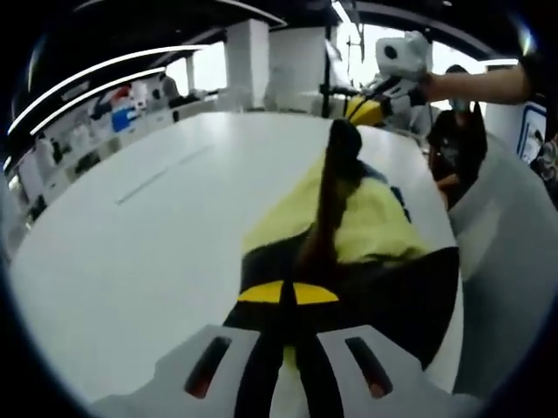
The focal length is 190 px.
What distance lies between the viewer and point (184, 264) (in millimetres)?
178

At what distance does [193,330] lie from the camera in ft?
0.399

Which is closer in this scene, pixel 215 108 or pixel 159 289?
pixel 159 289

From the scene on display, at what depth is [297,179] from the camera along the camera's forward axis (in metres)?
0.312

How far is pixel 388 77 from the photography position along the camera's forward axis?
210 millimetres

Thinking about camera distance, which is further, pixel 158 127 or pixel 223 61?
pixel 223 61

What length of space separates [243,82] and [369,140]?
4.330 m

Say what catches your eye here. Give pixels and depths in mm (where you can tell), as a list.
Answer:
- garment [366, 218]
- white desk [131, 226]: 219 mm

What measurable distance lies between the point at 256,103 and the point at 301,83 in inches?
49.64

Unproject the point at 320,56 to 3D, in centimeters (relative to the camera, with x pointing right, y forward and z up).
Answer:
(82.6, 334.7, 362.6)

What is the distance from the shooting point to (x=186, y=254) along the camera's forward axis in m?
0.188

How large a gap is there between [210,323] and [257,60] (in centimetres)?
479.3

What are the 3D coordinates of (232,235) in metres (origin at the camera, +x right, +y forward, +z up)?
(-0.064, 0.214, -0.035)

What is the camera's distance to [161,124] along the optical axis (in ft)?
5.991

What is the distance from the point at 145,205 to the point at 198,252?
17.4 cm

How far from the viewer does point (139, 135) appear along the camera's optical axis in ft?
5.195

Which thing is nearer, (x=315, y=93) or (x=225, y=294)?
(x=225, y=294)

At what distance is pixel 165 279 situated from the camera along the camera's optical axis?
6.29 inches
